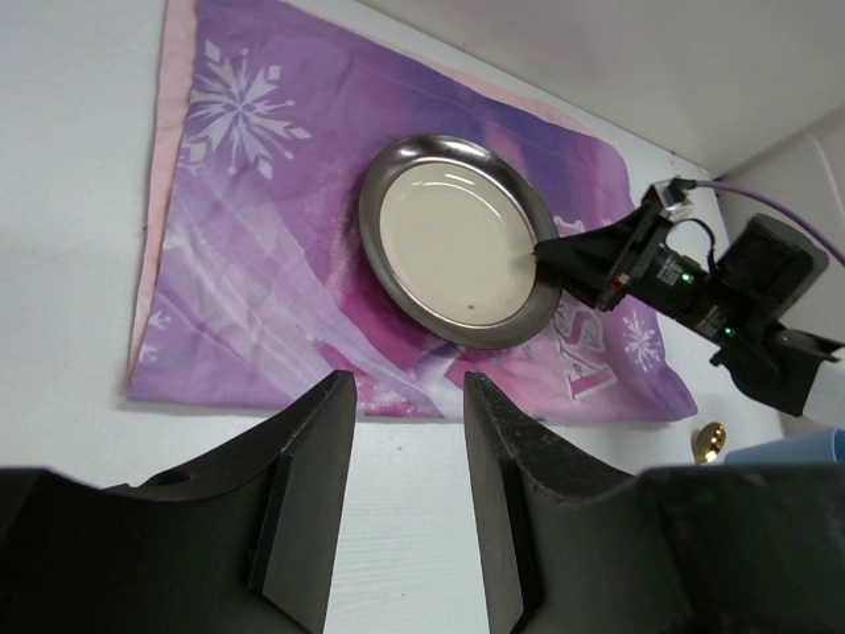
Would a 370 mm advance of the TCP along its approach vector fall short of the purple cloth at [268, 303]? No
You're trying to reach the purple cloth at [268, 303]. Move left or right? Left
